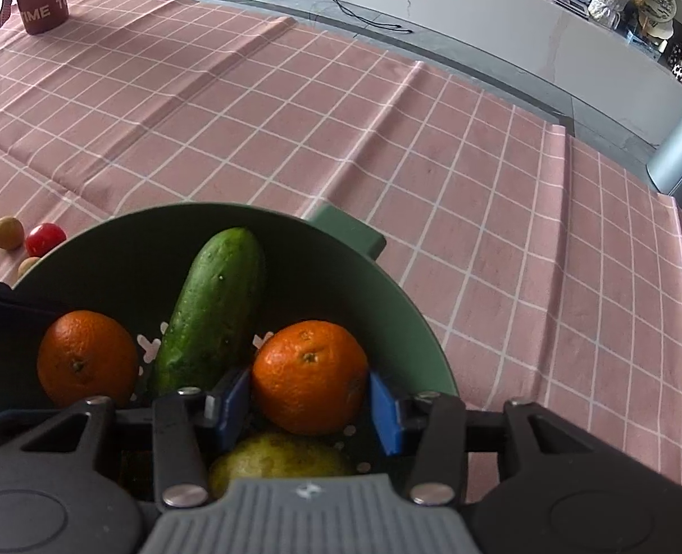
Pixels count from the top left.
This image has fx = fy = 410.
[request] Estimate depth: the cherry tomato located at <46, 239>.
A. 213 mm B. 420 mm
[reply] A
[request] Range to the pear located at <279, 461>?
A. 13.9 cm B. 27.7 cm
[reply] A
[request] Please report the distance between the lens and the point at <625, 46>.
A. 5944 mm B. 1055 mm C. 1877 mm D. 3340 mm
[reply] B
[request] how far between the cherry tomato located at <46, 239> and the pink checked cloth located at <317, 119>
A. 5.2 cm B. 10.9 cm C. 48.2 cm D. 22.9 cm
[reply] D
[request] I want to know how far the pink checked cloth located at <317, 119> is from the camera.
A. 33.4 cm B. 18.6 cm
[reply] A
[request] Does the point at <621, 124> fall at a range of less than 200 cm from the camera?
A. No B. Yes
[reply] B
